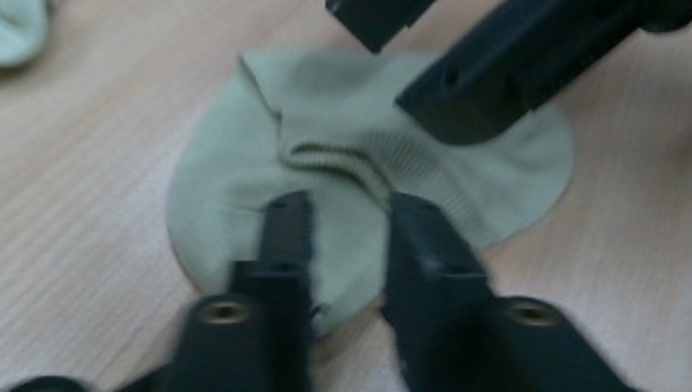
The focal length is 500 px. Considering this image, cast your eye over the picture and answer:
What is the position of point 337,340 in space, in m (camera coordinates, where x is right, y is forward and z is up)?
(-0.002, 0.128, -0.037)

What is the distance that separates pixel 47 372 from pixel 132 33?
0.126 meters

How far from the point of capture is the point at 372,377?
0.124m

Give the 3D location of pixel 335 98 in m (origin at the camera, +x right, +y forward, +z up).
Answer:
(-0.004, 0.179, 0.034)

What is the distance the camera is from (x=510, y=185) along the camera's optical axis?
17.4 centimetres

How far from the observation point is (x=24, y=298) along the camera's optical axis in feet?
0.383

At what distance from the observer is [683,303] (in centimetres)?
15.8

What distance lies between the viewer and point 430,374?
7.8cm

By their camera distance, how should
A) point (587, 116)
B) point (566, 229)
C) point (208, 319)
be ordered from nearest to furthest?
point (208, 319) < point (566, 229) < point (587, 116)

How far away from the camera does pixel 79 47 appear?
6.82 inches

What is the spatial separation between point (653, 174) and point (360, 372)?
13.7 cm

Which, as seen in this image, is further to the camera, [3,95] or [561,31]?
[3,95]

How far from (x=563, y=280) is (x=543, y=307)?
9.0 centimetres

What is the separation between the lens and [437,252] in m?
0.082

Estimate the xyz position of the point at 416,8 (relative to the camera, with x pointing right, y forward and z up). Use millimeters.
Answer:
(18, 136, 49)

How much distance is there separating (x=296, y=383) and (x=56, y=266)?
8.3 cm

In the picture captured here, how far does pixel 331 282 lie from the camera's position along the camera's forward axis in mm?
126

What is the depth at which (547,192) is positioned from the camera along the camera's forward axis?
0.574 ft

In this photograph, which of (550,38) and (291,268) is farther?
(550,38)

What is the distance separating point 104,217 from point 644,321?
0.158 meters

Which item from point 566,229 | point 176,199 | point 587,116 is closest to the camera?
point 176,199

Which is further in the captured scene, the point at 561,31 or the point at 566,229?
the point at 566,229

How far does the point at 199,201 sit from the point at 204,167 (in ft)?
0.044
